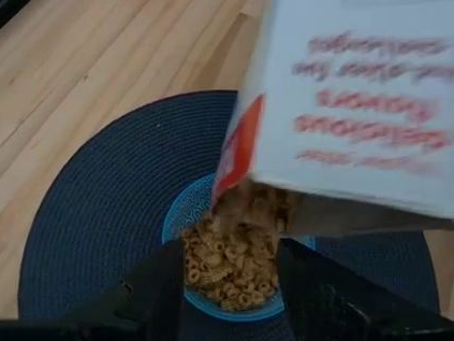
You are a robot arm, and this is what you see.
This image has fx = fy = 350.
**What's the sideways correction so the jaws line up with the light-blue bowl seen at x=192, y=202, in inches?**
The lateral move that lines the hand up with the light-blue bowl seen at x=192, y=202 is 0.8 in left.

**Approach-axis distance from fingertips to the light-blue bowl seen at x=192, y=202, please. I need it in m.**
Projected onto the approach axis, the distance from the fingertips to the light-blue bowl seen at x=192, y=202 comes to 0.172 m.

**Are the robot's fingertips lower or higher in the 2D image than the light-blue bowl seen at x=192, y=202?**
The robot's fingertips are lower in the 2D image.

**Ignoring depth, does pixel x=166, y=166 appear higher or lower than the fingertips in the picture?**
In the picture, pixel x=166, y=166 appears higher than the fingertips.

